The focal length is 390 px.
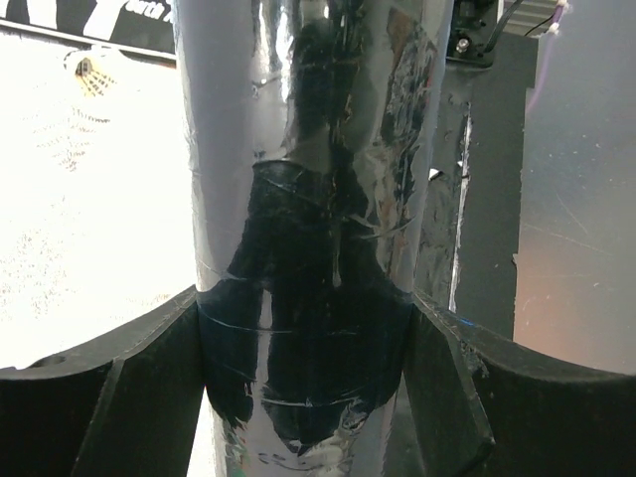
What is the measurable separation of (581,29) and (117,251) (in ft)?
1.734

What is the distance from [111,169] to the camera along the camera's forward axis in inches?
14.60

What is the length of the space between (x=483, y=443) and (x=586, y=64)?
475mm

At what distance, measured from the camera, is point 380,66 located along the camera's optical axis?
73 millimetres

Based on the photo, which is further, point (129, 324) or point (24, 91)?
point (24, 91)

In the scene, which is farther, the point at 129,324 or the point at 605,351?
the point at 605,351

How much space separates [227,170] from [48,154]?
38.3 centimetres

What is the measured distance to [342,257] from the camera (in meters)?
0.087

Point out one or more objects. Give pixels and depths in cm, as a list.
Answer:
- glossy tube (309, 199): 8.1 cm

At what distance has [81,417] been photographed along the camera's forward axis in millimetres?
61

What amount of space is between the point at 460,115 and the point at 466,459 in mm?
369

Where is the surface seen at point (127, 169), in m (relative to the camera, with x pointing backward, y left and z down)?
(-0.371, 0.175, -0.070)

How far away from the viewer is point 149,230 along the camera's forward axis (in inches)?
13.97

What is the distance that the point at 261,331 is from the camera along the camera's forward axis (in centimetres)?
9.5

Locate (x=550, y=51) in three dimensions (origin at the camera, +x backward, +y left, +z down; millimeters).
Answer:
(-409, -255, -203)

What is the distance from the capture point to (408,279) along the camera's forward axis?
10.5cm

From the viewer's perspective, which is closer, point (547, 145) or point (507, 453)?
point (507, 453)

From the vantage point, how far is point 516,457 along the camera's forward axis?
0.216ft
